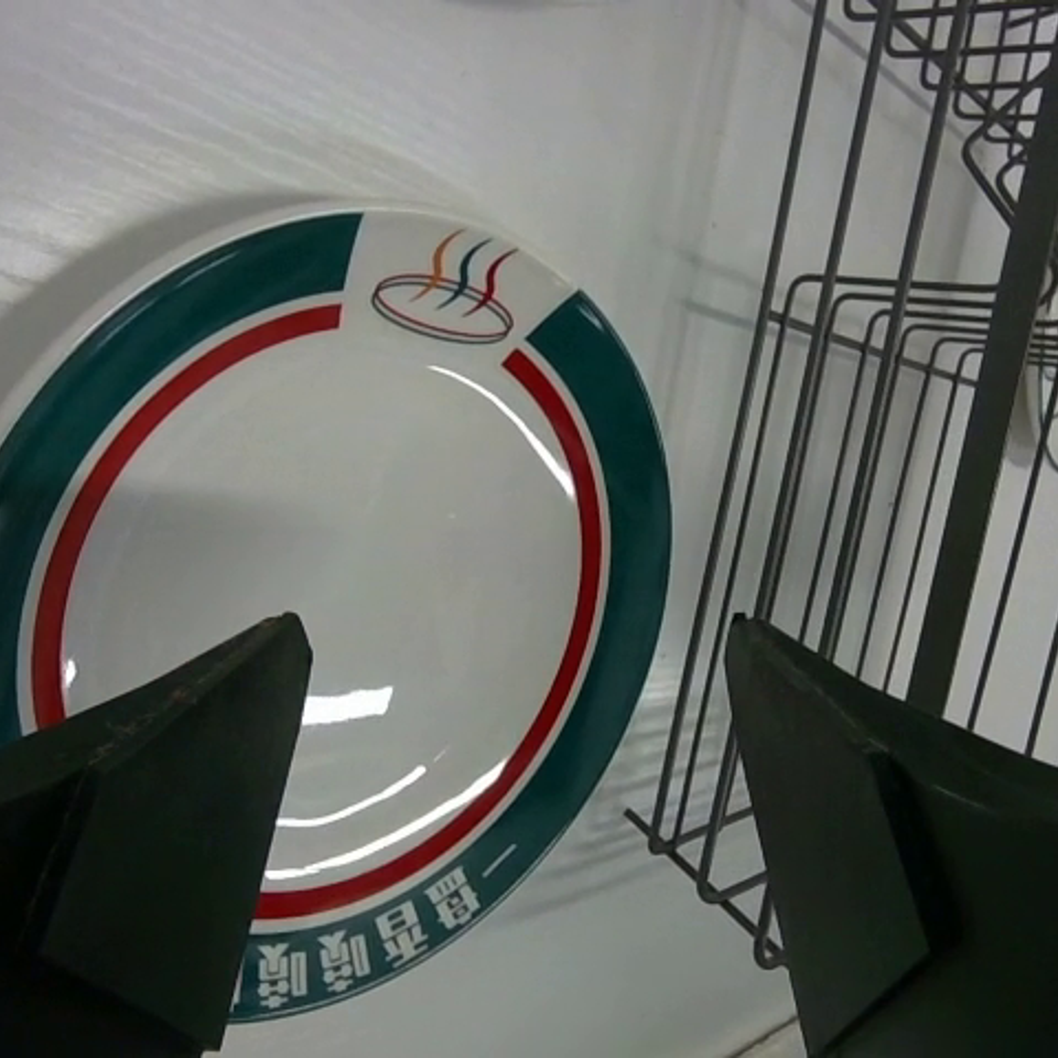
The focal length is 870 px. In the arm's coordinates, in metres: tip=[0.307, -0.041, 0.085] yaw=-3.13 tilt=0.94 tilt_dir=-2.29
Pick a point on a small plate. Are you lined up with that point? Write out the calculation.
Small plate: pixel (358, 419)
Spot straight below the gripper: (292, 552)
Gap right in the picture ~ 0.019 m
Gap up in the picture ~ 0.031 m
Picture right, in the arm's axes = (cos(yaw), sin(yaw)) = (cos(-3.13), sin(-3.13)) = (-1.000, -0.012)
Picture up, in the arm's axes = (-sin(yaw), cos(yaw)) = (0.012, -1.000)
Move = gap right * picture right + gap up * picture up = 0.019 * (-1.000, -0.012) + 0.031 * (0.012, -1.000) = (-0.019, -0.031) m
New position = tip + move = (0.307, -0.041) + (-0.019, -0.031) = (0.288, -0.072) m
Length of the move = sqrt((-0.019)**2 + (-0.031)**2) = 0.036 m
Lined up (within 0.02 m)? 0.036 >= 0.02, so no
